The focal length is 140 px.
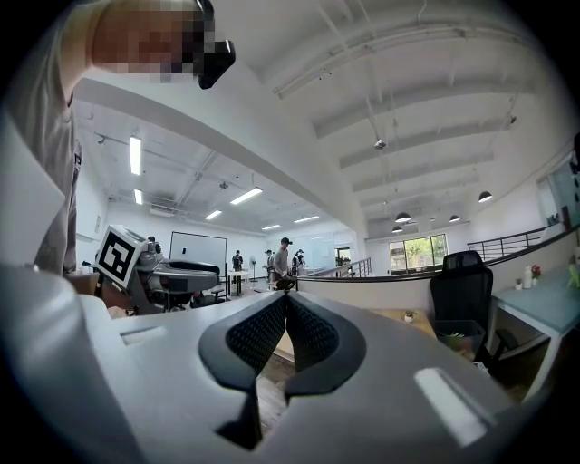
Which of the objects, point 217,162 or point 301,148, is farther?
point 217,162

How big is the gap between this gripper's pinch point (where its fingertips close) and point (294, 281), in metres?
1.593

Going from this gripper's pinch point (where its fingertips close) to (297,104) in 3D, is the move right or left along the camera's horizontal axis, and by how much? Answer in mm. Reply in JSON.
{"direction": "right", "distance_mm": 143}

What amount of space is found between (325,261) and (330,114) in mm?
5166

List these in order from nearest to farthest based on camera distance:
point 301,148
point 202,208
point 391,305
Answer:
point 391,305
point 301,148
point 202,208

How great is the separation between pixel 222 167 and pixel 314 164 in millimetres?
2584

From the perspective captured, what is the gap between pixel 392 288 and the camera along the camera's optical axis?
36.67 inches

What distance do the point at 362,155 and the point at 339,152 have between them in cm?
67.1

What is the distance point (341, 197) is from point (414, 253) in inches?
201.69

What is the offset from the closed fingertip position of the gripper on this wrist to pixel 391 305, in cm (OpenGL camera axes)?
(86.3, -60.0, -79.3)

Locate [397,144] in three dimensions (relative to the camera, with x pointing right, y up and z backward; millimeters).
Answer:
(2714, 2109, -2606)

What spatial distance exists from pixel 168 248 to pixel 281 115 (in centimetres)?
601.4

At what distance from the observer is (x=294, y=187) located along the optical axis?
179.9cm

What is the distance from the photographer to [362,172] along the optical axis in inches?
152.26

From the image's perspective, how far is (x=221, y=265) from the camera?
9.441 feet

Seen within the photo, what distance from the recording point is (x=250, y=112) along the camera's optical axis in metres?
1.180

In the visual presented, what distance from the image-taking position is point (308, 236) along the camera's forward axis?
20.545 feet

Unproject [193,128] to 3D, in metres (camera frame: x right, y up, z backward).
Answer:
(-0.759, 0.789, -0.804)

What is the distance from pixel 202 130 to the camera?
2.765 feet

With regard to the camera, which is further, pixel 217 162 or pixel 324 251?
pixel 324 251

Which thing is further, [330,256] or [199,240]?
[330,256]

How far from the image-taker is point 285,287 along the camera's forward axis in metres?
1.509

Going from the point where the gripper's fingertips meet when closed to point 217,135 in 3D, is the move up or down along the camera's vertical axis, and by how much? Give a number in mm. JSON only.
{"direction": "up", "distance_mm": 814}

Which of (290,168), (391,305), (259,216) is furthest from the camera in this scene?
(259,216)

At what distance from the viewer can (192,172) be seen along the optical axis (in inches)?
125.68

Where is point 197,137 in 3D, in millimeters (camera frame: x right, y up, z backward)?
(-782, 767, -899)

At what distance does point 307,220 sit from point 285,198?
1646 millimetres
